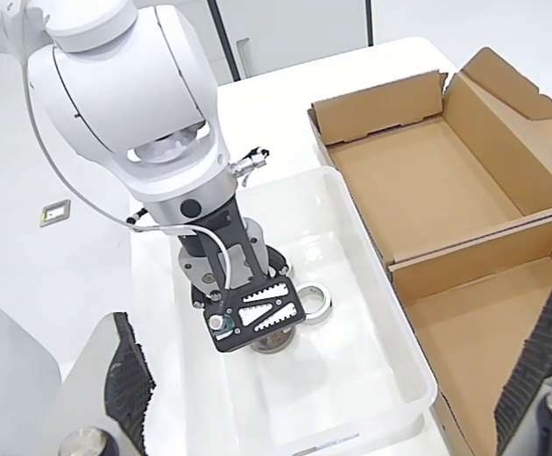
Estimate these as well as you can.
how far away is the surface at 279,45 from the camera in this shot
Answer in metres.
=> 1.1 m.
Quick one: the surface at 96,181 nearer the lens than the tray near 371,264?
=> No.
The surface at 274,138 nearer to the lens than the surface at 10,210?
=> Yes.
